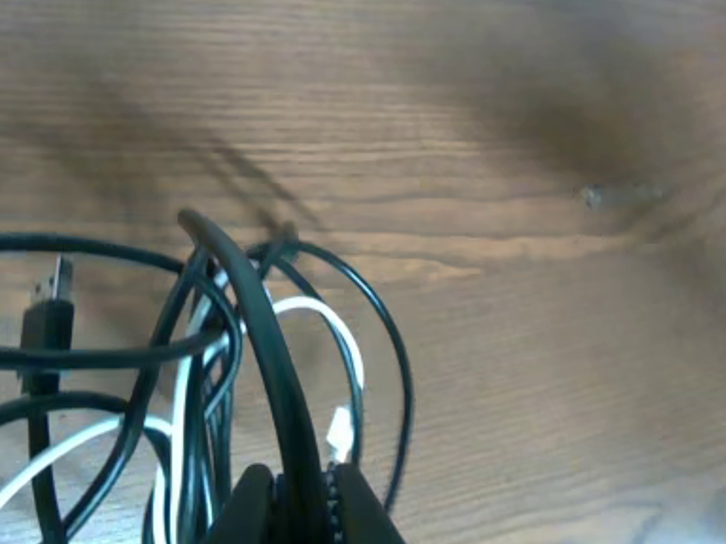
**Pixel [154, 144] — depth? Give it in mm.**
325 mm

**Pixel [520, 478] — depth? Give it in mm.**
396 mm

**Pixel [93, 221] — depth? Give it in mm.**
304 mm

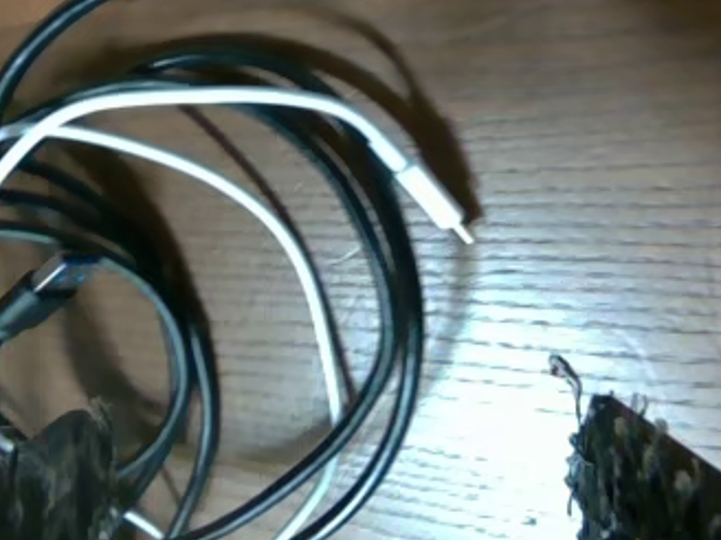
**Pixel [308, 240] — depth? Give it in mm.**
174 mm

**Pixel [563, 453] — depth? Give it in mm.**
170 mm

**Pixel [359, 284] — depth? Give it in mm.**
173 mm

